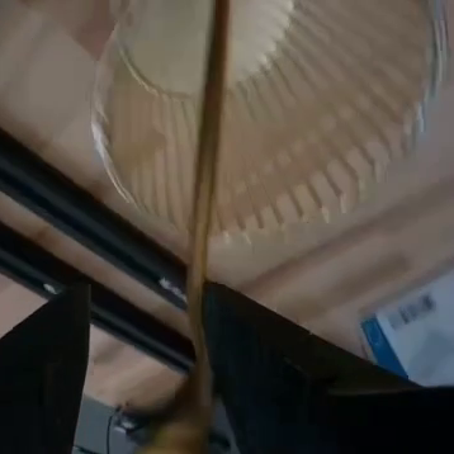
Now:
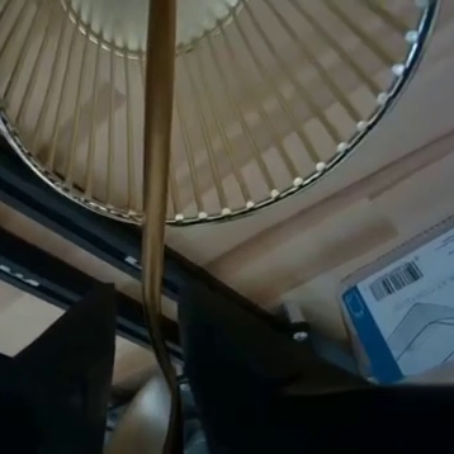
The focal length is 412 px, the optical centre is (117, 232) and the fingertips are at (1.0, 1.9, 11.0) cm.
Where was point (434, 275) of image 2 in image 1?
[448, 306]
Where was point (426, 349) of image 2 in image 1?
[443, 376]
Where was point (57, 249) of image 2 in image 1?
[97, 271]
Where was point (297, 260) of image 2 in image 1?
[318, 290]
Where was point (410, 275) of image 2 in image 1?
[426, 306]
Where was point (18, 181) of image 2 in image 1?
[70, 209]
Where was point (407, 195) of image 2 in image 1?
[421, 231]
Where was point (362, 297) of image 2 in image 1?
[380, 326]
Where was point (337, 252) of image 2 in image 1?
[356, 284]
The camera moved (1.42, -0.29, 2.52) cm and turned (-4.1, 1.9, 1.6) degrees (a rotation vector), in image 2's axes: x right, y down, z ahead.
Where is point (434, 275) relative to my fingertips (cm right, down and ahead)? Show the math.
In image 1: (448, 306)
Lens distortion: small
Corrected for the turn = (448, 306) rotated by (4.1, -1.9, -1.6) degrees = (425, 266)
Disparity in x = 425 - 434 = -9 px, too small to triangulate
Depth by eye ≈ 22.5 cm
Right of the camera ≈ 17.6 cm
Down from the camera ≈ 2.4 cm
Offset = (right, down, depth) - fingertips = (17.6, 2.4, 22.5) - (1.0, 1.9, 11.0) = (16.6, 0.5, 11.5) cm
Between the fingers? no
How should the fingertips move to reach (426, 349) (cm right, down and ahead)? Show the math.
In image 1: (443, 376)
Lens distortion: small
Corrected for the turn = (443, 376) rotated by (4.1, -1.9, -1.6) degrees = (418, 332)
Disparity in y = 332 - 349 = -17 px
Pixels from centre = 332 - 232 = 100 px
Depth = (focal length * move down - pixels from centre * move ahead) / disparity = (412 * (-0.29) - 100 * 2.52) / (-17) = (-119.48 - 252) / (-17) = -371.48 / (-17) = 21.9 cm
Right of the camera ≈ 16.7 cm
Down from the camera ≈ 6.3 cm
Offset = (right, down, depth) - fingertips = (16.7, 6.3, 21.9) - (1.0, 1.9, 11.0) = (15.7, 4.4, 10.9) cm
Between the fingers? no
